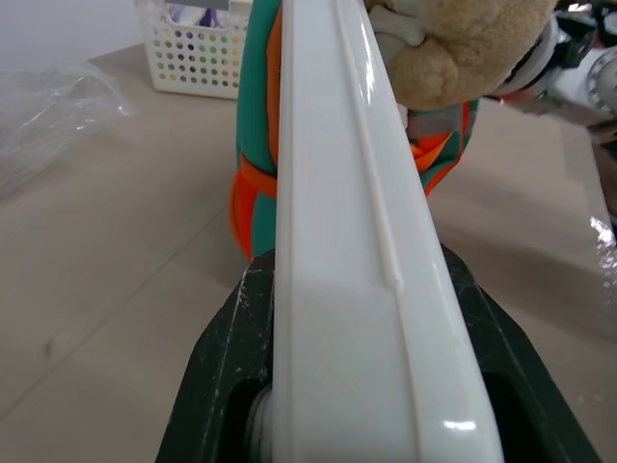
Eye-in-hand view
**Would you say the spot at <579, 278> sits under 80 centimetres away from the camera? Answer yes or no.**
yes

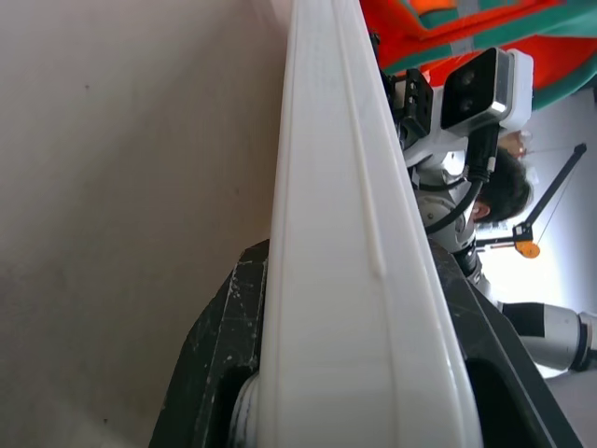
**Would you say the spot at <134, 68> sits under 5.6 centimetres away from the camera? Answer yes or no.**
no

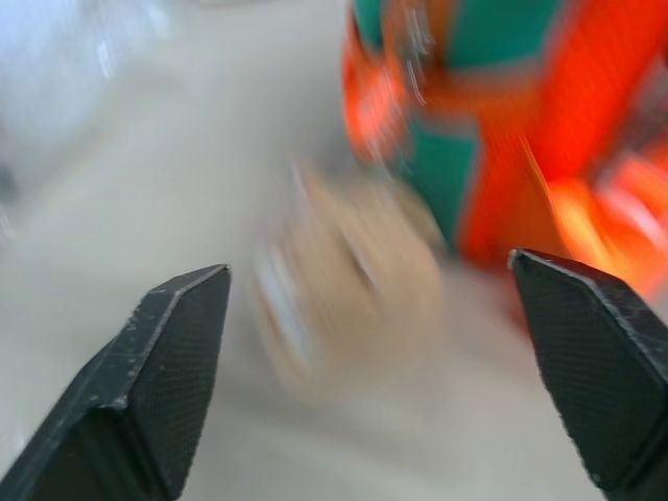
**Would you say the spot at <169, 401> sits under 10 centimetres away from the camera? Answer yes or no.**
yes

